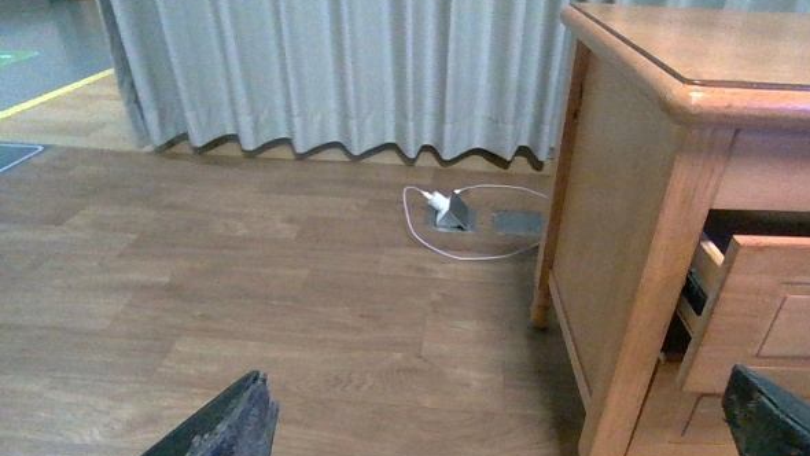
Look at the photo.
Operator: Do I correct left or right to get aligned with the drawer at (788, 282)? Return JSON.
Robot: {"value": "right"}
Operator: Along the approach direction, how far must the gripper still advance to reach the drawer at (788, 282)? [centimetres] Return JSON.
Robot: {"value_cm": 30.2}
